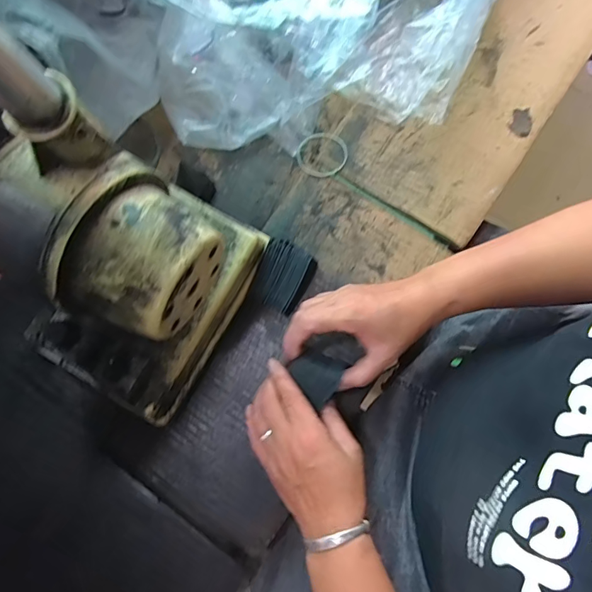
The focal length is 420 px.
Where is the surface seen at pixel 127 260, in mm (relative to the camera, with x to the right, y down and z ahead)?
(-108, -23, 270)

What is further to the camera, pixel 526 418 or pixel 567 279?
pixel 567 279

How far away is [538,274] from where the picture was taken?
34.9 centimetres

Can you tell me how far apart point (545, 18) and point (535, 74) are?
80 millimetres

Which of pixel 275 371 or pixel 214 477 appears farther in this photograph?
pixel 214 477

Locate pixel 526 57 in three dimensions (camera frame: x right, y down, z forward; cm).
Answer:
(27.2, -28.1, 49.8)

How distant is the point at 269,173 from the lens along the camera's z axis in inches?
19.18

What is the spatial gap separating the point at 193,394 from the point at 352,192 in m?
0.284

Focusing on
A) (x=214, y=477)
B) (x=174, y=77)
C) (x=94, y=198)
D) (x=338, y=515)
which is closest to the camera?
(x=94, y=198)

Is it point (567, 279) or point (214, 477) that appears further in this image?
point (214, 477)

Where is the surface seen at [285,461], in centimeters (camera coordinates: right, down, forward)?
(-0.9, 13.8, 35.2)

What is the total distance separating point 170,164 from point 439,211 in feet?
1.027

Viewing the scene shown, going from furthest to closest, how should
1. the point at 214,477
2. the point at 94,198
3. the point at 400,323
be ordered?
the point at 214,477 > the point at 400,323 > the point at 94,198

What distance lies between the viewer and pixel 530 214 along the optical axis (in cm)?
126.4

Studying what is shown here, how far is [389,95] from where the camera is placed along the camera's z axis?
464mm

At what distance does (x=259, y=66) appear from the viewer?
45.2 cm

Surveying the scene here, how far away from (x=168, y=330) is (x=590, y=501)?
277 mm

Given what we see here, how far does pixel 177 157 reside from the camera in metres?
0.493

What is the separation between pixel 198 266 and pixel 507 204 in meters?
1.220

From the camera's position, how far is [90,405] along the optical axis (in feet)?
1.472

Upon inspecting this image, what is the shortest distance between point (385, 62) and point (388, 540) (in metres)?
0.508

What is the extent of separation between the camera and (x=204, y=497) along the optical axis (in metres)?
0.429

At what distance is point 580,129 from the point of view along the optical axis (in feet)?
4.074
